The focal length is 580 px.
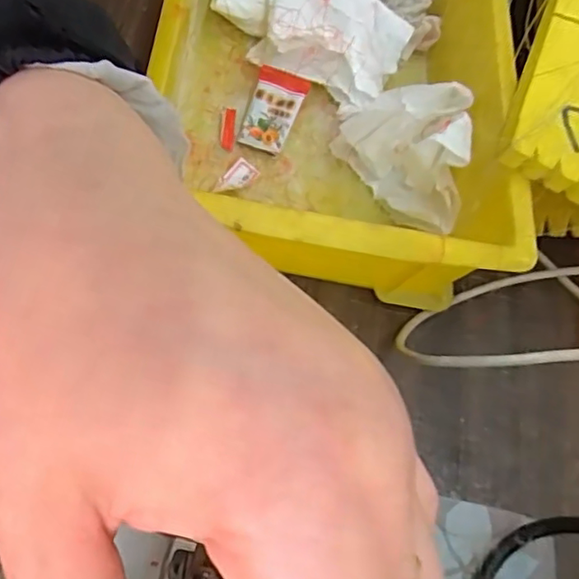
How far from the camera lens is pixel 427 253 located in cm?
25.6

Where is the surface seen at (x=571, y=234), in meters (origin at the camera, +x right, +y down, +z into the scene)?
(0.155, -0.033, 0.363)

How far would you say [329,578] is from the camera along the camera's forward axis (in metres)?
0.08

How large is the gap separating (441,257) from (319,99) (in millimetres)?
150

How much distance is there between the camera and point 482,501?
302 mm

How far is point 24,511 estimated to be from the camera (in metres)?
0.09

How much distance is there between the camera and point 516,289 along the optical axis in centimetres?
34.4

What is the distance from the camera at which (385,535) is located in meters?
0.08

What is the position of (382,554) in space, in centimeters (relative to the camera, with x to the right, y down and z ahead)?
(1.1, 3.4, 8.2)

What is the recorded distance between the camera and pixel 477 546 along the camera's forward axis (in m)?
0.29

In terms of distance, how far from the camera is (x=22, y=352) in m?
0.09

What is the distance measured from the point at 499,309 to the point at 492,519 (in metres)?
0.11

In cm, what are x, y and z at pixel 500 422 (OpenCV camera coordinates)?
(10.0, 6.5, 31.7)

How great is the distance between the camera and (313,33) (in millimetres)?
330

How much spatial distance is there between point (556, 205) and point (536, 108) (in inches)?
3.19

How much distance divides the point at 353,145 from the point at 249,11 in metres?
0.11
